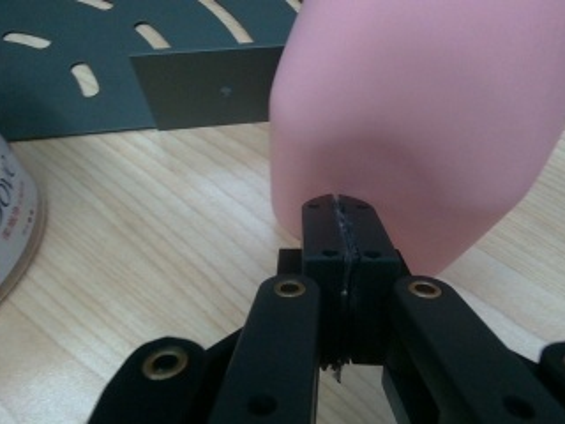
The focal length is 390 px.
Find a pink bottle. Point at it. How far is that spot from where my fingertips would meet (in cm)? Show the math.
Where the fingertips would meet: pixel (326, 233), depth ≈ 11.2 cm
Pink bottle: pixel (428, 87), depth ≈ 8.2 cm
Ahead = object depth − fingertip depth = 8.2 − 11.2 = -3.0 cm
Right of the fingertips ≈ 2.0 cm
Down from the fingertips ≈ -3.3 cm
Total distance = √(ahead² + right² + down²) = √((-3.0)² + 2.0² + (-3.3)²) = 4.9 cm
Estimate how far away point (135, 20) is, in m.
0.207
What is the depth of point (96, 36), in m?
0.200
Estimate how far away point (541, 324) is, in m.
0.137
